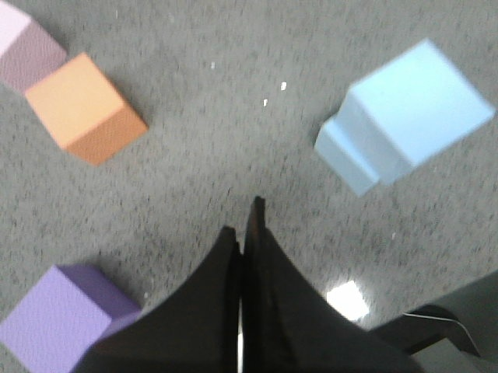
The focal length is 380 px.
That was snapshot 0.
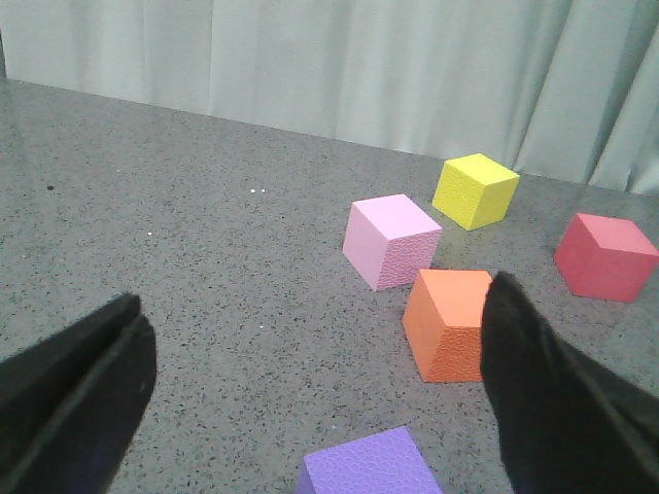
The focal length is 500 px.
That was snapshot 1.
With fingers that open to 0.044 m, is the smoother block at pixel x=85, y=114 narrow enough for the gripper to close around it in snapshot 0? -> no
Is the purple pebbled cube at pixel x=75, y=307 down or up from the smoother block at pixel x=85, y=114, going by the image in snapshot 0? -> down
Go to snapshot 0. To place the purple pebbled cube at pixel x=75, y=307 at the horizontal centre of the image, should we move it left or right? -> right
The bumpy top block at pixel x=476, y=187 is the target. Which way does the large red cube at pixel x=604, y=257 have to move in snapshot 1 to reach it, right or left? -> left
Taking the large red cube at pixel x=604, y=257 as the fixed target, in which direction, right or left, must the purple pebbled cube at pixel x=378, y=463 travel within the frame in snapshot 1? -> right
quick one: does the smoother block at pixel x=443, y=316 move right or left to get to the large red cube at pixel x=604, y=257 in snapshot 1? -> right
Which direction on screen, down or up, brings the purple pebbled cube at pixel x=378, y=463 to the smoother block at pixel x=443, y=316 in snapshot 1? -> up
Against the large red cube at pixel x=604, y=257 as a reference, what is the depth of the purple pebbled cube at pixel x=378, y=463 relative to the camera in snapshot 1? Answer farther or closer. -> closer
